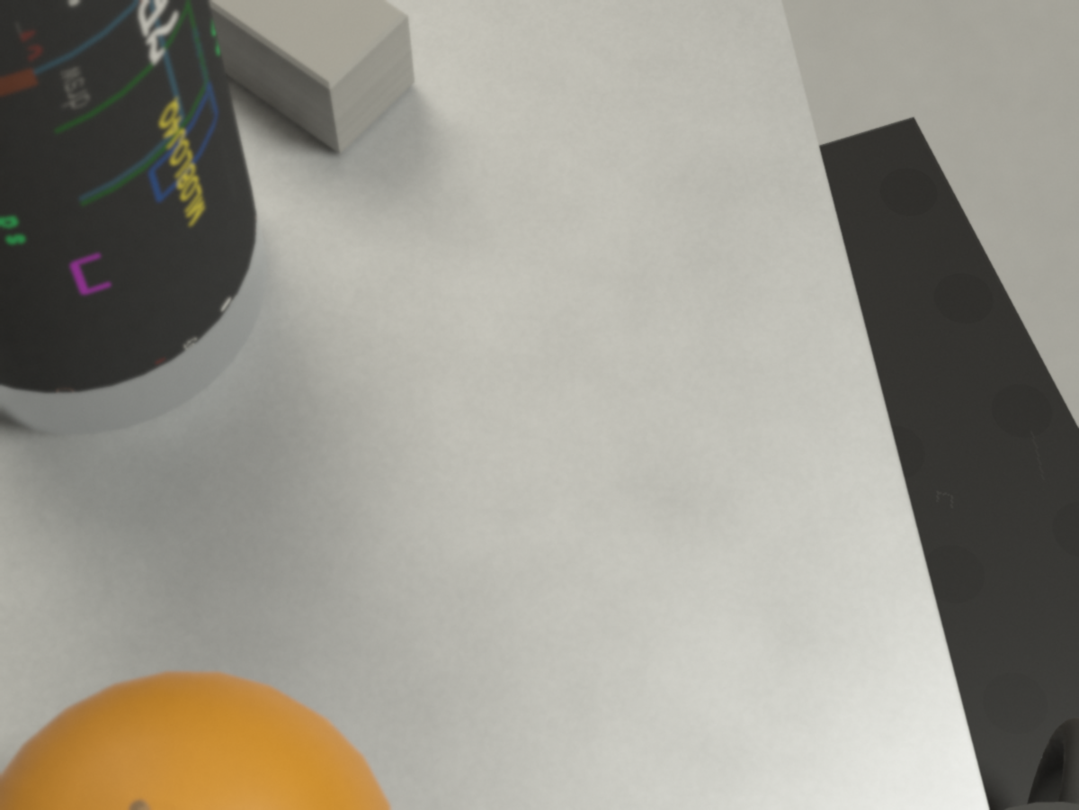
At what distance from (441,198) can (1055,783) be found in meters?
0.287

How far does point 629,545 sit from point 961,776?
6.5cm

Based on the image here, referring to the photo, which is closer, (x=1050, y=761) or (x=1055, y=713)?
(x=1050, y=761)

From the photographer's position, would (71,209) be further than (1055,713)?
No

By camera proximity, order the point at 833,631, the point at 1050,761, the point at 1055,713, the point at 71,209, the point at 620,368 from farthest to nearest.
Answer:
the point at 1055,713 → the point at 1050,761 → the point at 620,368 → the point at 833,631 → the point at 71,209

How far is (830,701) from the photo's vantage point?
33.9cm

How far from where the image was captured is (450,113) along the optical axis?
1.287 ft

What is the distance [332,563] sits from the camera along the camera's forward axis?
0.350m

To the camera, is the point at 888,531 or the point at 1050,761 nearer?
the point at 888,531

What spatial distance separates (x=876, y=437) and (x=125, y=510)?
0.416 feet

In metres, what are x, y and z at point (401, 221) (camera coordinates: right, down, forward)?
(-0.025, -0.033, 0.381)

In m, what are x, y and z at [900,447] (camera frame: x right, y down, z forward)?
(0.114, 0.014, 0.673)

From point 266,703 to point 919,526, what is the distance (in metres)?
0.401

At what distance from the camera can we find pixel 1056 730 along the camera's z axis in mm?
565

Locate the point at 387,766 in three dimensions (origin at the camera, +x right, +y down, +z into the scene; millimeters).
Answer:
(-24, 57, 334)

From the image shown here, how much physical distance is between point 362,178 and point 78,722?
133 millimetres

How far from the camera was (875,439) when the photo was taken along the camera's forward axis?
36.0 cm

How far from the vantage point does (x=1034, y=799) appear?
585mm

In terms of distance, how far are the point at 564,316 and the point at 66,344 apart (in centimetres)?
8.7

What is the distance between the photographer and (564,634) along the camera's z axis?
34.4cm

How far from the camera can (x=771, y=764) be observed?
1.095 feet

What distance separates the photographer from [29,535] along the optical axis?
13.91 inches

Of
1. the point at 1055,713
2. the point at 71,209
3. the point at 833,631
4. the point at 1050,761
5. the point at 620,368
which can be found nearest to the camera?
the point at 71,209
